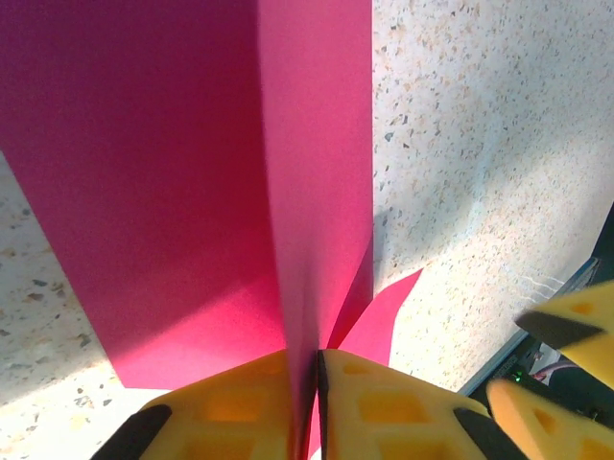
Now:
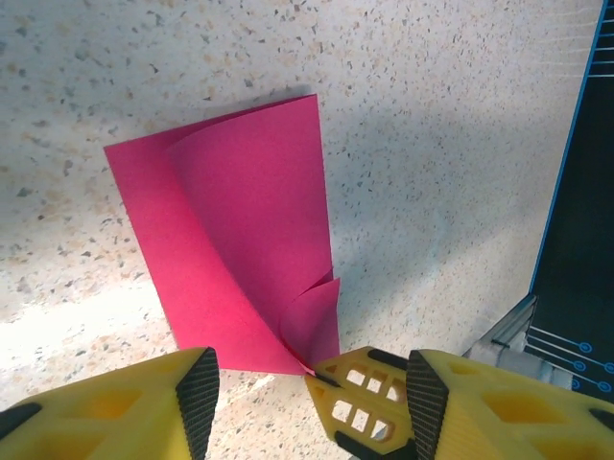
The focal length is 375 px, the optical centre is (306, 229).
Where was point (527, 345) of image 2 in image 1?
hidden
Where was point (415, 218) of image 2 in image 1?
[471, 183]
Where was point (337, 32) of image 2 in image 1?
out of view
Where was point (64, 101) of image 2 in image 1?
out of view
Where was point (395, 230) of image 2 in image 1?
[442, 203]
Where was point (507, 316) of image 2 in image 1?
[563, 286]
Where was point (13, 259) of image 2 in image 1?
out of view
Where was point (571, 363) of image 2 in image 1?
out of view
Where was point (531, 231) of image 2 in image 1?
[607, 185]
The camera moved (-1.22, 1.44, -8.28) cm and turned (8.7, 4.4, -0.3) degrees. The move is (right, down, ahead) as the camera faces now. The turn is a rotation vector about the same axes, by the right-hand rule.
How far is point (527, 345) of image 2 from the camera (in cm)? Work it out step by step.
Same point in image 1: hidden, so can't triangulate
Estimated depth ≈ 69.5 cm
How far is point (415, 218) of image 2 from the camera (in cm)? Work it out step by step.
Same point in image 1: (471, 183)
Lens distortion: small
Corrected for the turn = (471, 183) rotated by (-8.7, -4.4, 0.3) degrees = (437, 241)
Shift in y = 241 − 218 = 23 px
Pixels from centre = 241 − 229 = 12 px
Depth = (focal length × move down − pixels from centre × move ahead) / shift = (375 × 1.44 − 12 × (-8.28)) / 23 = (540 − (-99.36)) / 23 = 639.36 / 23 = 27.8 cm
